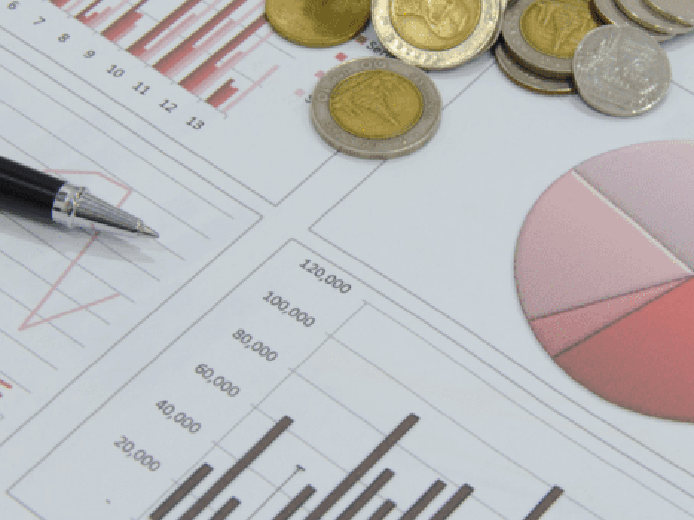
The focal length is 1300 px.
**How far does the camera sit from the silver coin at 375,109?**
The silver coin at 375,109 lies at roughly 26.5 cm from the camera.

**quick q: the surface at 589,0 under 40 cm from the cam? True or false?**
true

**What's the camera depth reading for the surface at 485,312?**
The photo places the surface at 485,312 at a depth of 24.4 cm.

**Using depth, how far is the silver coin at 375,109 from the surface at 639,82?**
Between the silver coin at 375,109 and the surface at 639,82, the distance is 5.5 cm.

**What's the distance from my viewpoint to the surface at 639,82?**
Relative to the camera, the surface at 639,82 sits at a depth of 26.8 cm.

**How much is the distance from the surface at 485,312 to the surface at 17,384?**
Between the surface at 485,312 and the surface at 17,384, the distance is 8.6 cm.

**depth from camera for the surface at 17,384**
The photo places the surface at 17,384 at a depth of 23.6 cm.

